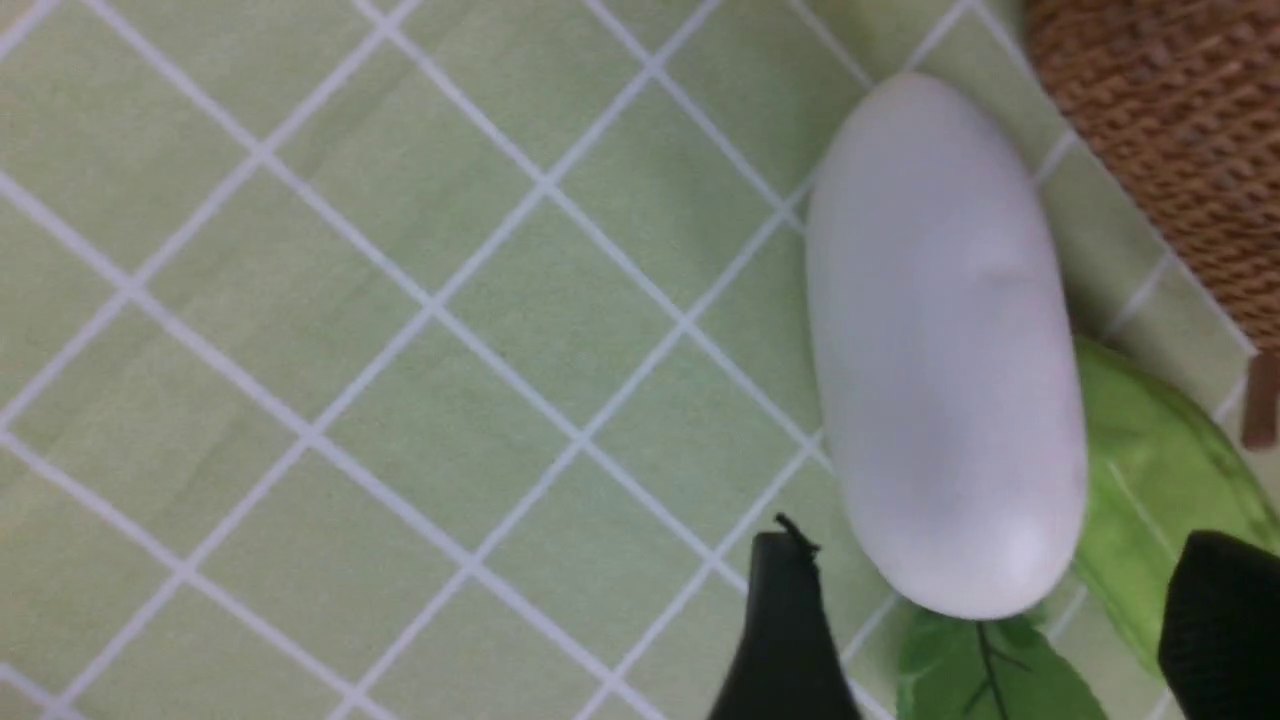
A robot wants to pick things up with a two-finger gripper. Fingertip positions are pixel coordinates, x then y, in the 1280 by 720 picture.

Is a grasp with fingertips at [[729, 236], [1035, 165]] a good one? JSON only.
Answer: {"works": true}

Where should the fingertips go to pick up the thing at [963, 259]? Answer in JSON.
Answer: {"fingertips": [[725, 228], [1059, 230]]}

